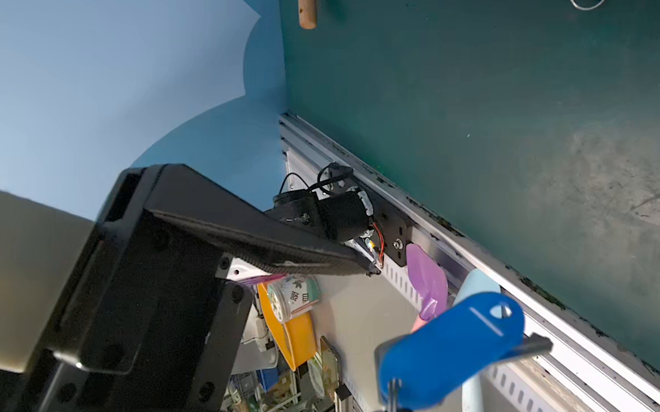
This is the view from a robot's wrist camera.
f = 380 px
Query: Checking: how far is the surface at (x=246, y=243) from the surface at (x=219, y=318)?
Result: 0.034 meters
Query: Give me the depth of the surface at (x=337, y=23).
Result: 0.498 meters
Query: If you stretched a string from the surface at (x=337, y=23) straight to the surface at (x=294, y=354), how long would it be?
Result: 0.697 meters
Query: Quick one: depth of the surface at (x=246, y=243)?
Result: 0.157 meters
